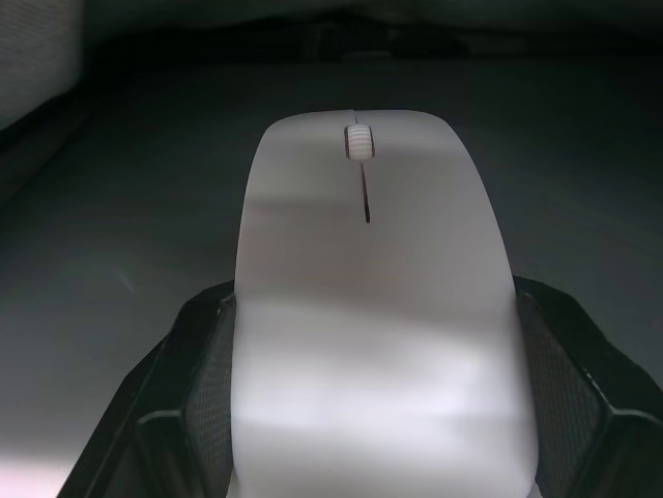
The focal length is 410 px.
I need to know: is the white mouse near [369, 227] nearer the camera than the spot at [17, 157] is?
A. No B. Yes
B
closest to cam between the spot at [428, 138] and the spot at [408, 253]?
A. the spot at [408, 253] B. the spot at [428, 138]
A
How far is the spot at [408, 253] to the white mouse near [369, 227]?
1.0 cm
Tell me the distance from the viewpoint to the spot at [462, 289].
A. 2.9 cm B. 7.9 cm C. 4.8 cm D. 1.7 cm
B
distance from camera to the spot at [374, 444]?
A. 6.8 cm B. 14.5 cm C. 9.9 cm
A
